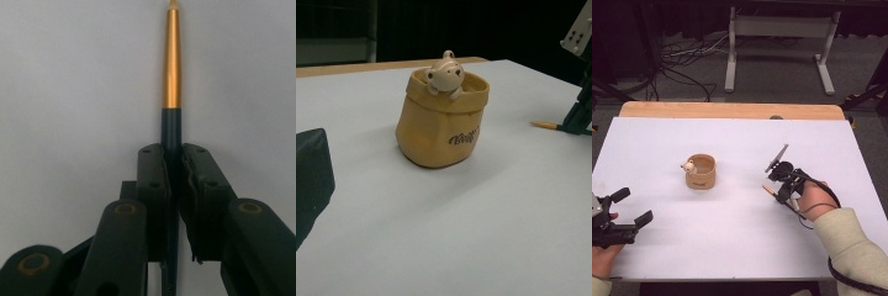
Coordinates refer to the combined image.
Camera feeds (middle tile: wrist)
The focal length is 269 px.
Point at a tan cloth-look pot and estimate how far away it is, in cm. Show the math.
Pixel: (441, 122)
Edge pixels: (428, 167), (455, 59)
Size in pixels = √((455 − 428)² + (167 − 59)²) = 111 px
Physical size ≈ 10.1 cm
Depth = focal length × physical size ÷ size in pixels = 269 × 10.1 ÷ 111 = 24.5 cm
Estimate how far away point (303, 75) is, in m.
0.45
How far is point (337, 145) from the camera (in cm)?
26.8
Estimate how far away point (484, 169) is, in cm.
27.7
